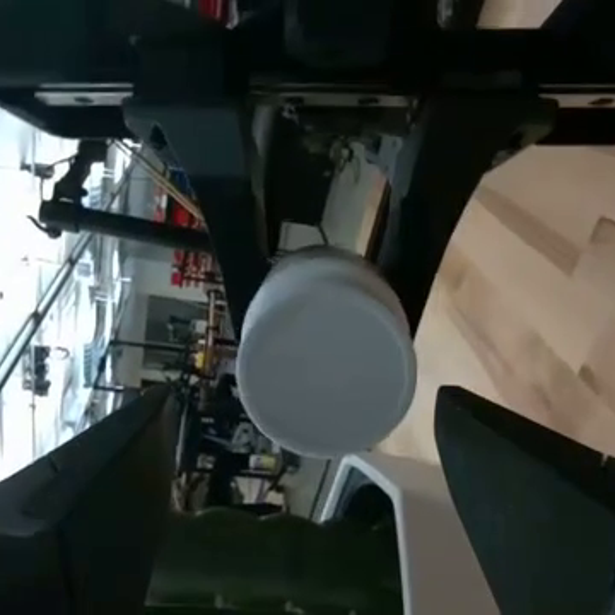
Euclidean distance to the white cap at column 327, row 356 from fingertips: 1.2 centimeters.
